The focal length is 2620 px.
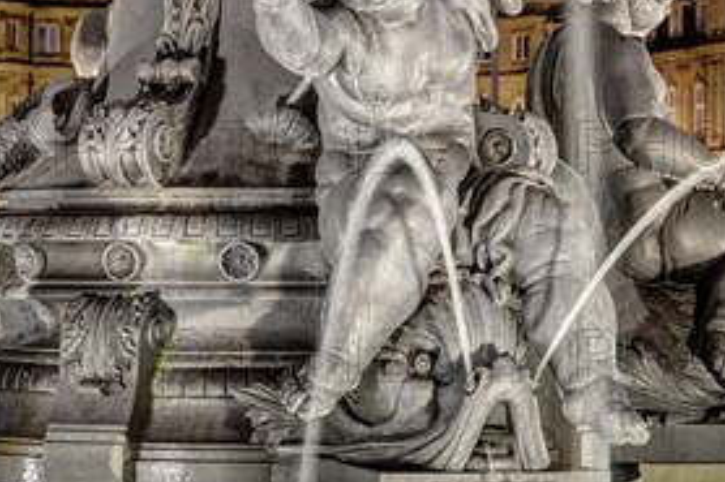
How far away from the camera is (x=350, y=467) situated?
7573mm

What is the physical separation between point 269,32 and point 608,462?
5.55ft

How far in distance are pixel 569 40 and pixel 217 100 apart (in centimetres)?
148

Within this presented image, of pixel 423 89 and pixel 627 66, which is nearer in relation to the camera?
pixel 423 89

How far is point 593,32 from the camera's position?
9645mm

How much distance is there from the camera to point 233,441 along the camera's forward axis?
828 centimetres

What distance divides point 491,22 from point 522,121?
348mm

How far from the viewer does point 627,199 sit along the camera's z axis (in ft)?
31.0

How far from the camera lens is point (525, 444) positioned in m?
7.58

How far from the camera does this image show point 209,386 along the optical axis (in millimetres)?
8395

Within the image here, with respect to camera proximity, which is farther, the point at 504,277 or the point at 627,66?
the point at 627,66

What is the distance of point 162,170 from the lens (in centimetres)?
867

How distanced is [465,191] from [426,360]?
0.56m

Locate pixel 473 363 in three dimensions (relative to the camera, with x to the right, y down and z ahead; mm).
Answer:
(329, 363, 7773)

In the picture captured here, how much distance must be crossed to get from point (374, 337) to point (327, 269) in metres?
0.76

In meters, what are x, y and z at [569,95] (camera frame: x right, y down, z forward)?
(0.76, -0.54, 9.61)

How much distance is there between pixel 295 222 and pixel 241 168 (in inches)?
13.8

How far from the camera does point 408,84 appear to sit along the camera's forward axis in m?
7.95

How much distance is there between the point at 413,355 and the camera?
25.7ft

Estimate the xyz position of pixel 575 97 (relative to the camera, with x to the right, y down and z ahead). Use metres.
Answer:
(0.78, -0.52, 9.59)
